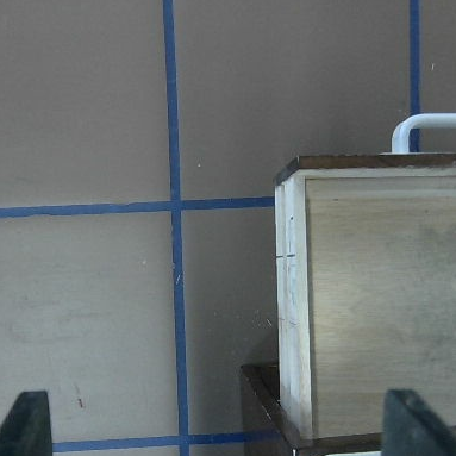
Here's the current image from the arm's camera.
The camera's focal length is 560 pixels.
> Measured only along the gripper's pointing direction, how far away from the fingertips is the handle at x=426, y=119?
Still 270 mm.
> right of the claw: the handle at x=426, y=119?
Yes.
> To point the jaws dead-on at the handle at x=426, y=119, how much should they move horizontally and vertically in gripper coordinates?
Shift 163 mm right and 88 mm up.
